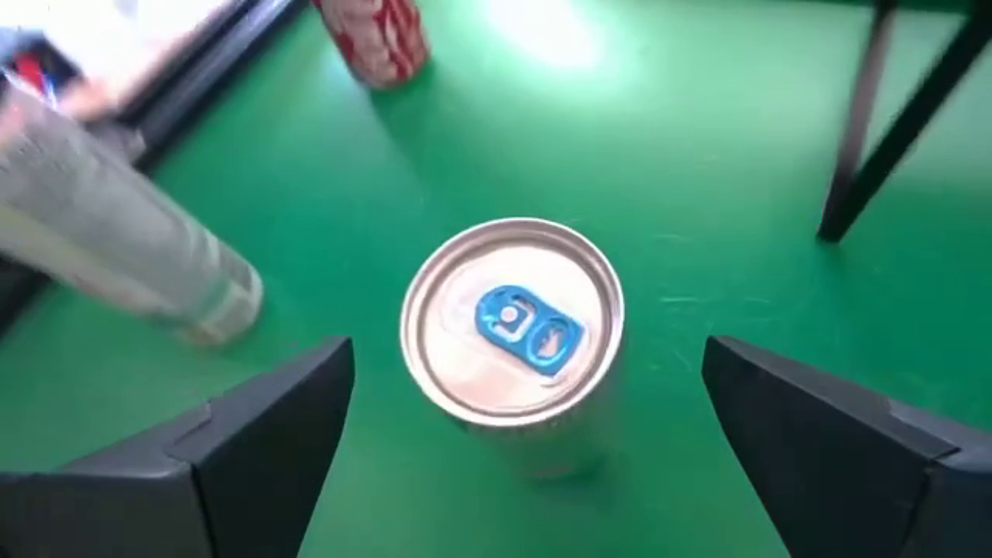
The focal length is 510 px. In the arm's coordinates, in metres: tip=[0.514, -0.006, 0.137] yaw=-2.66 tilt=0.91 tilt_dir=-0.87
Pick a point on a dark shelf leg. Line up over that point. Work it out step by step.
Dark shelf leg: pixel (890, 149)
Where the gripper would land: (551, 380)
Error right in the picture ≈ 0.126 m
Error up in the picture ≈ 0.100 m
Picture right, in the arm's axes = (cos(yaw), sin(yaw)) = (cos(-2.66), sin(-2.66)) = (-0.886, -0.463)
Picture up, in the arm's axes = (-sin(yaw), cos(yaw)) = (0.463, -0.886)
Move = error right * picture right + error up * picture up = 0.126 * (-0.886, -0.463) + 0.100 * (0.463, -0.886) = (-0.065, -0.147) m
Goal = tip + move = (0.514, -0.006) + (-0.065, -0.147) = (0.449, -0.153) m
Distance to move = sqrt((-0.065)^2 + (-0.147)^2) = 0.161 m
Lined up before moving (within 0.02 m)? 0.161 >= 0.02, so no
